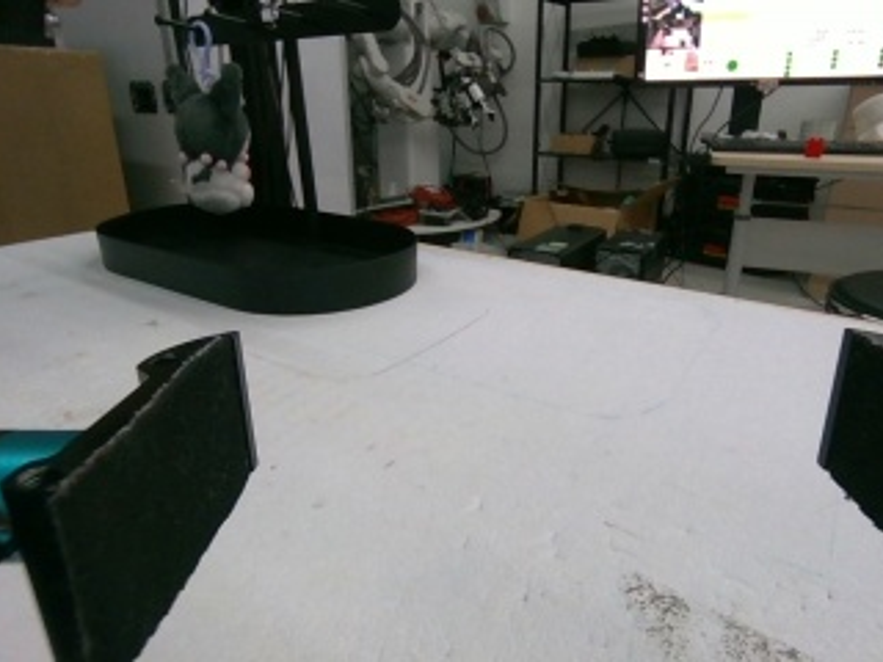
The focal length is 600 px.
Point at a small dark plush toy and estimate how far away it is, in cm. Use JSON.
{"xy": [213, 131], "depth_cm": 51.8}
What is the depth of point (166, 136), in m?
2.213
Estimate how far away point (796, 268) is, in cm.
172.5
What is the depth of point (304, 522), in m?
0.200
